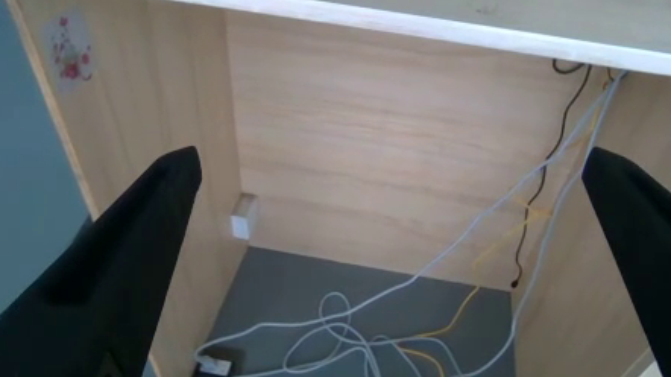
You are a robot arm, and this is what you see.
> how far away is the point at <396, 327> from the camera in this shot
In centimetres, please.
125.7 centimetres
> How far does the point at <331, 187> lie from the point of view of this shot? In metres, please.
1.213 metres
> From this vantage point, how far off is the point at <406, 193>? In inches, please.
46.6 inches
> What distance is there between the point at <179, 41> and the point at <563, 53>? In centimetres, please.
61.3 centimetres
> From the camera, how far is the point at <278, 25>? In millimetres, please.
965 millimetres
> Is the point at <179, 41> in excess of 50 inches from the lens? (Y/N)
N
